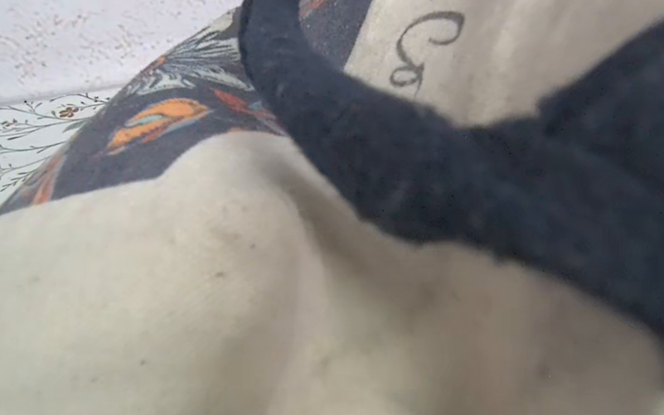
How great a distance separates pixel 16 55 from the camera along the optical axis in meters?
0.498

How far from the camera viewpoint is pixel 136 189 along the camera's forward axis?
0.123 meters

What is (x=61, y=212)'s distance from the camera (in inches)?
5.20

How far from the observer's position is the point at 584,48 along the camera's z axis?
0.249 feet

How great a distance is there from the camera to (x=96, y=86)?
51.1 centimetres

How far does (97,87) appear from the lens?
1.676 ft

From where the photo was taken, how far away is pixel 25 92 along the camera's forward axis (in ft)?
1.693

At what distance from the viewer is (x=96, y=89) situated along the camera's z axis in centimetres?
50.6

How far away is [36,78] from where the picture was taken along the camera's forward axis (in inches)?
20.28

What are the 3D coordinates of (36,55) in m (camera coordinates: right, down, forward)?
(-0.281, -0.135, 0.503)
